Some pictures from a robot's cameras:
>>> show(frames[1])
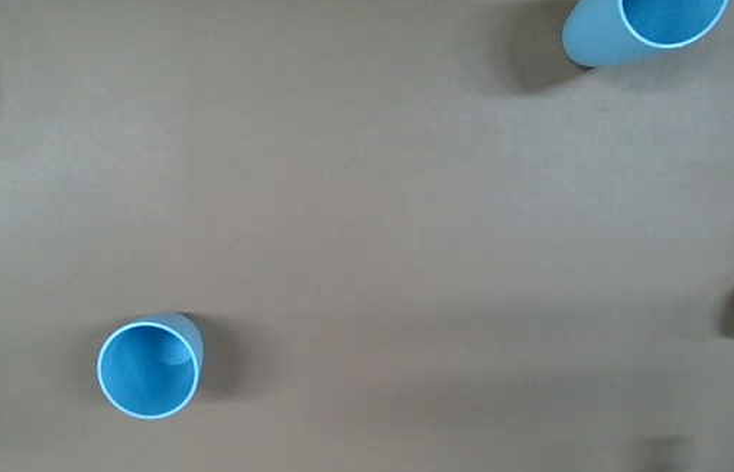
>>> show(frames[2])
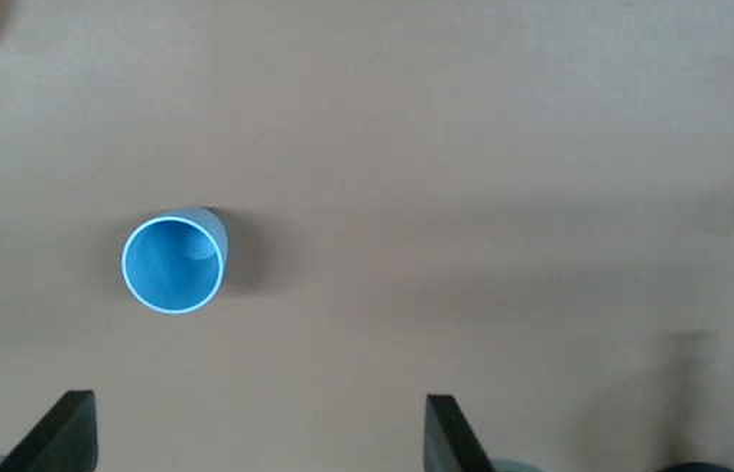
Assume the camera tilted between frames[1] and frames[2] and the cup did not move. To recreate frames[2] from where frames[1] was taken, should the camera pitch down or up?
down
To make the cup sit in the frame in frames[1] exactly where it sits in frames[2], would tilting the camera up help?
no
